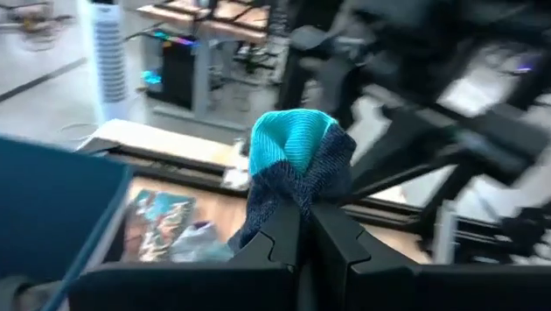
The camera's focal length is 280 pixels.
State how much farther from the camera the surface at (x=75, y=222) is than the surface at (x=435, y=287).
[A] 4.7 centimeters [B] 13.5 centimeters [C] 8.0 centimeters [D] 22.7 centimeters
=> D
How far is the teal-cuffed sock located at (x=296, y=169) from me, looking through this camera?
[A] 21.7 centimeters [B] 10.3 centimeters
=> B
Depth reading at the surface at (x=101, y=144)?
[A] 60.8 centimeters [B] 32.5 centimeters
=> A
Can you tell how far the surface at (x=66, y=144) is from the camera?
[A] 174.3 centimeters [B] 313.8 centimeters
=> A
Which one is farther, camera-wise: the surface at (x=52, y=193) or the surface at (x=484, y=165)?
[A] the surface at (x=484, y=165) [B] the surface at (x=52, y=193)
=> B
